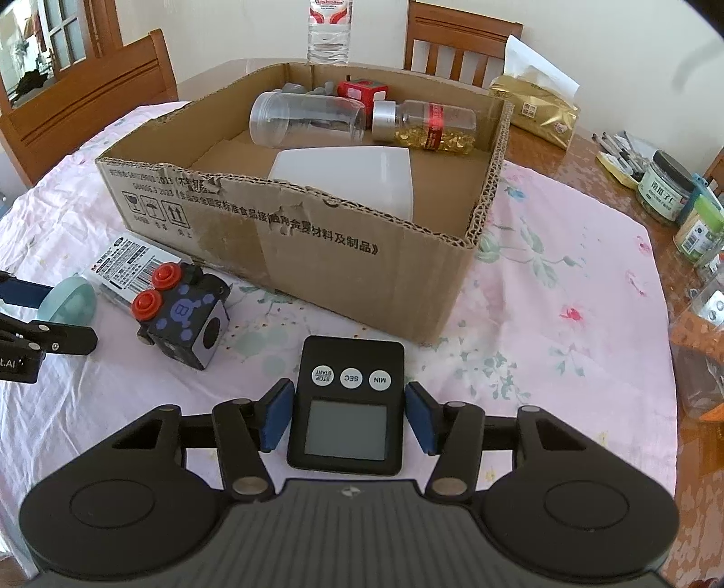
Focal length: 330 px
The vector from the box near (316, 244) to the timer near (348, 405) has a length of 6.9 centimetres.
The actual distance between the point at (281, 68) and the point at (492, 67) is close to 93.6 centimetres.
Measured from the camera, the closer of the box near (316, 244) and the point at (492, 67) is the box near (316, 244).
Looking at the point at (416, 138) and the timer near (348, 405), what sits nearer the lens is the timer near (348, 405).
